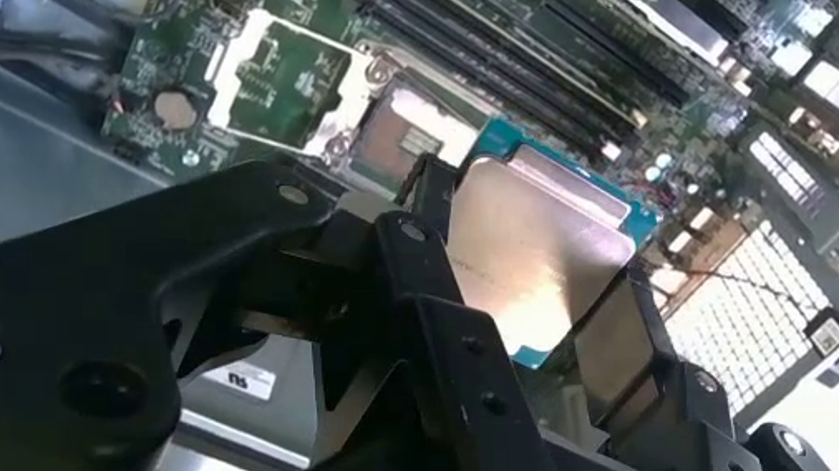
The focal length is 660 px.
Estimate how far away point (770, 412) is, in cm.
25.6
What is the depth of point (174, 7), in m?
0.310
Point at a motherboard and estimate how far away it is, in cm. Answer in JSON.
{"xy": [350, 17], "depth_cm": 31.4}
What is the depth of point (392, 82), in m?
0.328
